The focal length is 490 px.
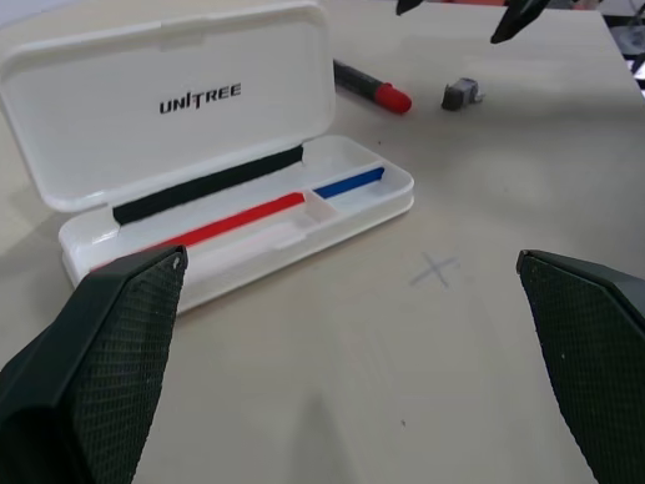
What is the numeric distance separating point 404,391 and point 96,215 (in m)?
0.194

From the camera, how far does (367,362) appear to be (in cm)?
20.4

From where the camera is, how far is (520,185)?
314 millimetres

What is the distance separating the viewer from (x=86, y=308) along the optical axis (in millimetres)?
69

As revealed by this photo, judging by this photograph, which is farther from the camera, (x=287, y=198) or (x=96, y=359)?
(x=287, y=198)

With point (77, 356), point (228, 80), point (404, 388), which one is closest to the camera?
point (77, 356)

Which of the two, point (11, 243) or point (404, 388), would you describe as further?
point (11, 243)

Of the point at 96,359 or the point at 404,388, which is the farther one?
the point at 404,388

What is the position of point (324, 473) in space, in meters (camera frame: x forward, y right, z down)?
(0.169, 0.001, 0.079)

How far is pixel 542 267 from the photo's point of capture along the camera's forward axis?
9.6 cm

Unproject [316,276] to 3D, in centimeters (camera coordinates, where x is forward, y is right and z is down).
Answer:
(24.7, -0.3, 1.7)

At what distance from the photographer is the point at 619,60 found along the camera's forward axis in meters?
0.507

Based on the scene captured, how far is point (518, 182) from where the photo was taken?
315mm

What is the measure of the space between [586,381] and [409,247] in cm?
18.4

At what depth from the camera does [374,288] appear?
239mm

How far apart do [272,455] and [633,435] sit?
0.132m

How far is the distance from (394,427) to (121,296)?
136 mm

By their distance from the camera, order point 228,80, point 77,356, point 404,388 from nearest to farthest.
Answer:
point 77,356
point 404,388
point 228,80

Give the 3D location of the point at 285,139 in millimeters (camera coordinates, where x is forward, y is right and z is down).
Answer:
(309, -24, -65)

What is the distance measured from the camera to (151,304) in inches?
3.27

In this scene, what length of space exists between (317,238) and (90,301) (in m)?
0.191

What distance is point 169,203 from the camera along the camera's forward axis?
28.6cm

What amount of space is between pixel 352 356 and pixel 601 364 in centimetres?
14.0
